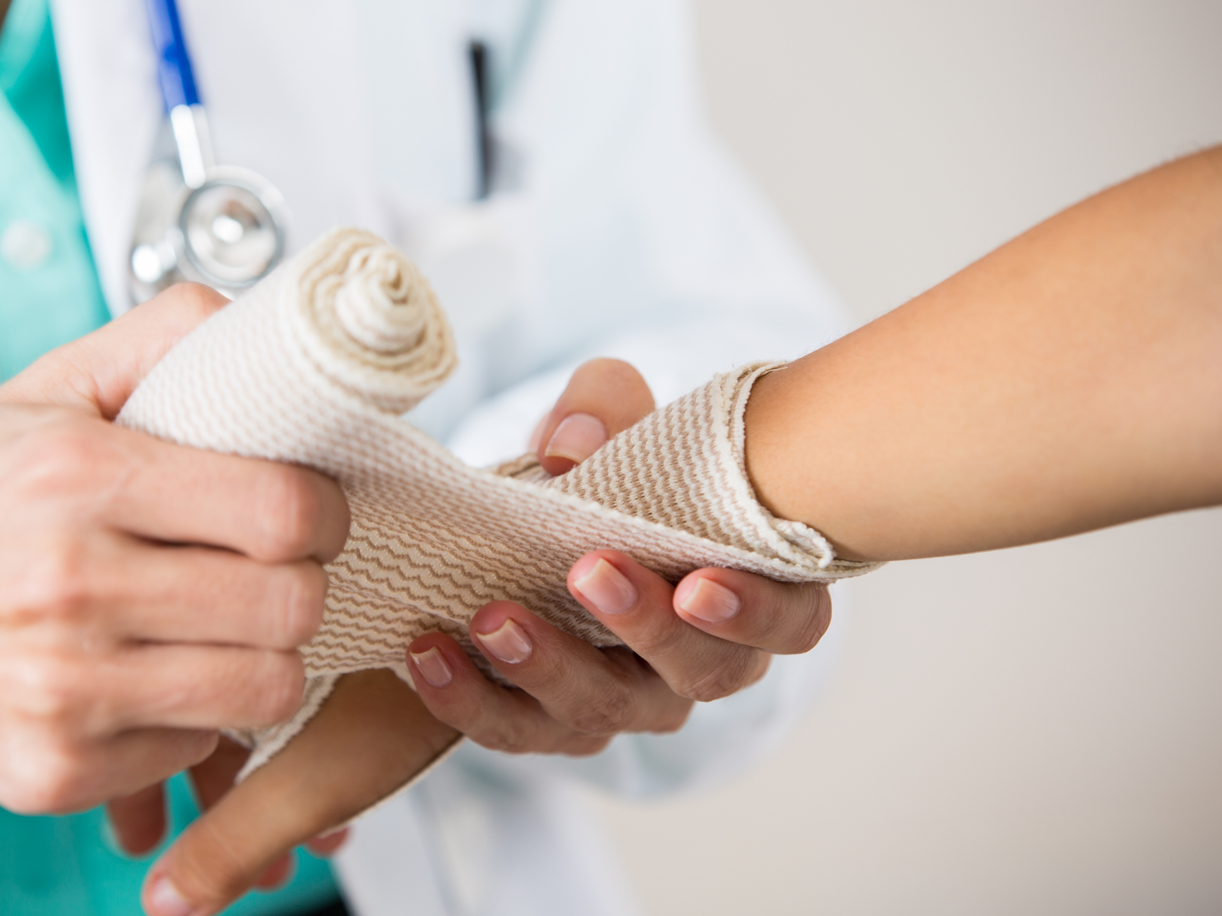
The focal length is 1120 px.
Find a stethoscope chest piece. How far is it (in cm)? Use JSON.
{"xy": [206, 231], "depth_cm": 38.4}
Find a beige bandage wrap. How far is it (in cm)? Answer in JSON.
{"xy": [436, 505], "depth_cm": 26.5}
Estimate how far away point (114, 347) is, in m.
0.258
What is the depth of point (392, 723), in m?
0.334
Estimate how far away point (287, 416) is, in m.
0.224
